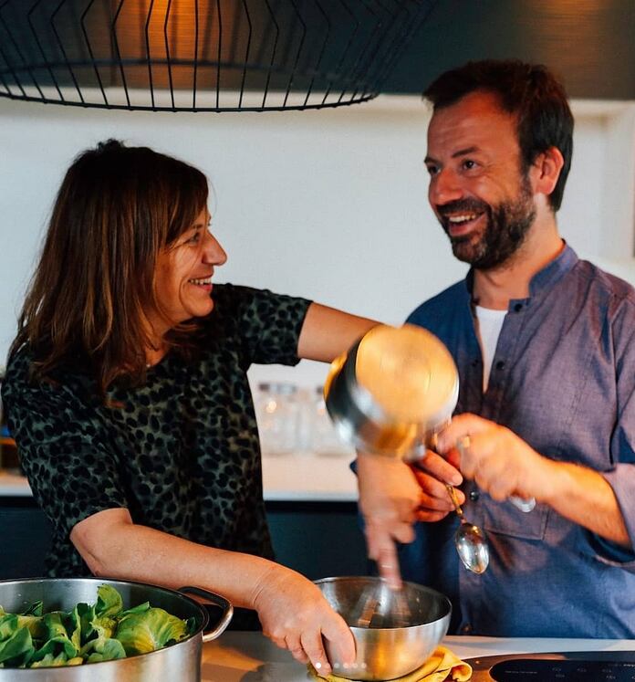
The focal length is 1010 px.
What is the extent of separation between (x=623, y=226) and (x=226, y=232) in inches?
48.9

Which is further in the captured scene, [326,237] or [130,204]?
[326,237]

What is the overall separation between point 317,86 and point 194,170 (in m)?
1.00

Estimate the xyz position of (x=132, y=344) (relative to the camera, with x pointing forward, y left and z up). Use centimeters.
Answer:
(171, 31, -1)

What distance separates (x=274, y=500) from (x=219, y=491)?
1037 millimetres

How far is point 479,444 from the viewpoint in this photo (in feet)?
4.67

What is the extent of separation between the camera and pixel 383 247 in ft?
10.9

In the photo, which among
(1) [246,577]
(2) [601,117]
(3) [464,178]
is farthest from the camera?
(2) [601,117]

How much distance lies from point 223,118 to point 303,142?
27 centimetres

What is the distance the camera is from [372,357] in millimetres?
1264

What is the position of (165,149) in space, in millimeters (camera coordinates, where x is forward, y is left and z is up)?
(3229, 486, 613)

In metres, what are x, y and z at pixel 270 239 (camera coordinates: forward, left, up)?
(3.29, 0.15, 0.33)

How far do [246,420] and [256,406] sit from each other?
148 cm

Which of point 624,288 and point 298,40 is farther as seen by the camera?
point 298,40

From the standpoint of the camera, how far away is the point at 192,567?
4.66ft

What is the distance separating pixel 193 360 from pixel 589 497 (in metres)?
0.71

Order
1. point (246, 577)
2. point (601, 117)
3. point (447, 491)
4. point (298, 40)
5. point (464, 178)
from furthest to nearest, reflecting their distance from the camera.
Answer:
1. point (601, 117)
2. point (298, 40)
3. point (464, 178)
4. point (447, 491)
5. point (246, 577)

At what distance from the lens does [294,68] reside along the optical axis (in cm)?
114

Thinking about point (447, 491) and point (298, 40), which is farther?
point (298, 40)

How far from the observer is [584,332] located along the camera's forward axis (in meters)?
1.80

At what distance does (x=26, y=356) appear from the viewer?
170 centimetres

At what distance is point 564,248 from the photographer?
192 centimetres

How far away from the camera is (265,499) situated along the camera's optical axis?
2.71m
